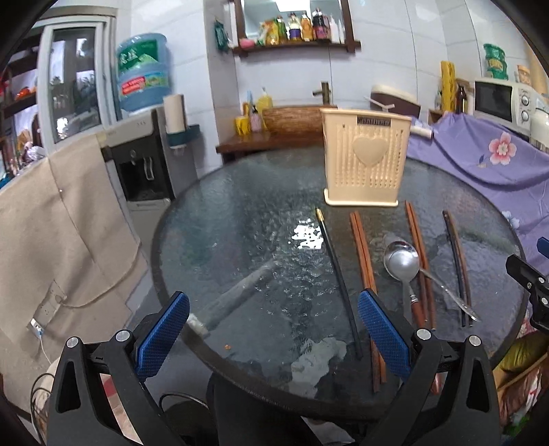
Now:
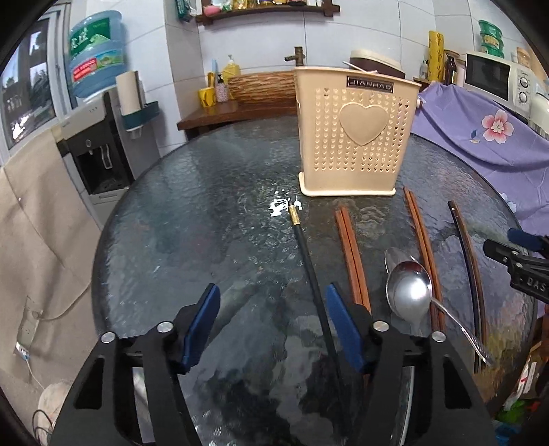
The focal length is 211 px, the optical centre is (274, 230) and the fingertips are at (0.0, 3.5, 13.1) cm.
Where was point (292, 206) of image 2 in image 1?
[318, 209]
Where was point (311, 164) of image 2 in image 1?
[332, 181]
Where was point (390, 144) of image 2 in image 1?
[391, 165]
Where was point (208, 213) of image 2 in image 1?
[242, 226]
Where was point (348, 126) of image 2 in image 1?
[359, 153]
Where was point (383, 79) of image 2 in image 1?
[383, 116]
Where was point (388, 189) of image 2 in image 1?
[392, 201]
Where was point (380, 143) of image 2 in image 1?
[383, 165]
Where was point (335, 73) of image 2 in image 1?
[349, 114]
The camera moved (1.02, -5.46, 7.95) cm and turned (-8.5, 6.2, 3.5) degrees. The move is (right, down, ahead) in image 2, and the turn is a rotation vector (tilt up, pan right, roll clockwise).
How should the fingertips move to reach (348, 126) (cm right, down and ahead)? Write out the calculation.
Match in image 1: (359, 153)
Lens distortion: too large to triangulate
Estimated depth: about 19.4 cm
Right of the camera: about 7.9 cm
Down from the camera: about -11.0 cm
Offset = (right, down, depth) - fingertips = (7.9, -11.0, 19.4) - (0.0, 3.5, 13.1) = (7.9, -14.5, 6.3) cm
Would the fingertips close on that exact spot? no
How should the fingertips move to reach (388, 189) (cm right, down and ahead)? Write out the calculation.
Match in image 1: (392, 201)
Lens distortion: large, but it has little effect on this depth
Corrected for the turn = (392, 201) rotated by (8.5, -6.2, -3.5) degrees = (364, 164)
Shift in y = 164 - 189 = -25 px
Pixels from centre = 164 - 230 = -66 px
Depth = (focal length * move down - pixels from centre * move ahead) / shift = (211 * (-5.46) - (-66) * 7.95) / (-25) = (-1152.06 - (-524.7)) / (-25) = -627.36 / (-25) = 25.1 cm
Right of the camera: about 15.5 cm
Down from the camera: about -5.6 cm
Offset = (right, down, depth) - fingertips = (15.5, -5.6, 25.1) - (0.0, 3.5, 13.1) = (15.5, -9.1, 12.0) cm
Would the fingertips close on that exact spot? no
